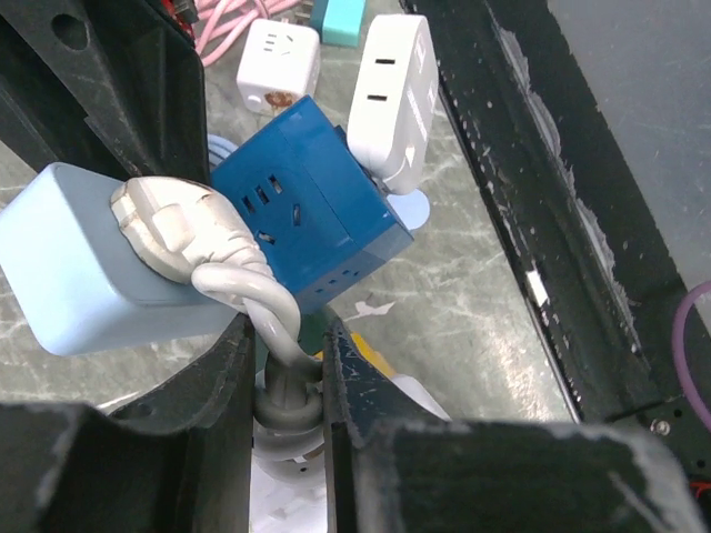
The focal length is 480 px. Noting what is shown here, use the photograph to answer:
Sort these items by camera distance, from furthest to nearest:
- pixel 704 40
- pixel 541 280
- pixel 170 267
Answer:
pixel 704 40
pixel 541 280
pixel 170 267

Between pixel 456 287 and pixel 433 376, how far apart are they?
7.7 cm

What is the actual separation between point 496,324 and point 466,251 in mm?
66

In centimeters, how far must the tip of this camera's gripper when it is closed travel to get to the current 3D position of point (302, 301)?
3.0

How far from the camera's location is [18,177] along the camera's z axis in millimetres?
410

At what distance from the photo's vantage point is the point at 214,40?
16.91 inches

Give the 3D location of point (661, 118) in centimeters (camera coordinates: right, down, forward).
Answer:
(26.5, -12.9, 43.7)

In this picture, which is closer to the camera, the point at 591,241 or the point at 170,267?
the point at 170,267

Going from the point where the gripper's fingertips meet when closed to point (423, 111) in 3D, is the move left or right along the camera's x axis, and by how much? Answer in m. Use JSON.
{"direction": "right", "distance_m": 0.044}

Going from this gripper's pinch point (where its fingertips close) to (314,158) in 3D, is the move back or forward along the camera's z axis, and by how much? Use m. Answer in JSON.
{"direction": "forward", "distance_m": 0.019}

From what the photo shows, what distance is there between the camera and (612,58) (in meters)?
0.444

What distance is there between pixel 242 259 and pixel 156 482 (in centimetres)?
7.7

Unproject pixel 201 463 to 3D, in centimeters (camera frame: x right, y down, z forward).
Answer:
(-2.2, 2.9, 6.8)

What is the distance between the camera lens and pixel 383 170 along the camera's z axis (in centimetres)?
17.0

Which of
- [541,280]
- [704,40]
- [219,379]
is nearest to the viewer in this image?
[219,379]

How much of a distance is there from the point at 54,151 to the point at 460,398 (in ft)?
1.126

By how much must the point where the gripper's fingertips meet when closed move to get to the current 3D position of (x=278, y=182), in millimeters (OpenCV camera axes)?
(-9, -48, 21)

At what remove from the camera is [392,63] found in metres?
0.163

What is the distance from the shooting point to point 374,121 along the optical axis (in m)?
0.163

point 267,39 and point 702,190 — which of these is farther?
point 702,190

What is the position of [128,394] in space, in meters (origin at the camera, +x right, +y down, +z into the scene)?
(-0.191, 0.108, 0.387)

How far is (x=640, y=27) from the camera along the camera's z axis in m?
0.450

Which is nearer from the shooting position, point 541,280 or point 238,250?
point 238,250

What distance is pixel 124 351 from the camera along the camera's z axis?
39.2 cm

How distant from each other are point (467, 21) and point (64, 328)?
1.469 feet

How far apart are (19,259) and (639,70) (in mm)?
501

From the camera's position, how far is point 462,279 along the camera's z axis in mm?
413
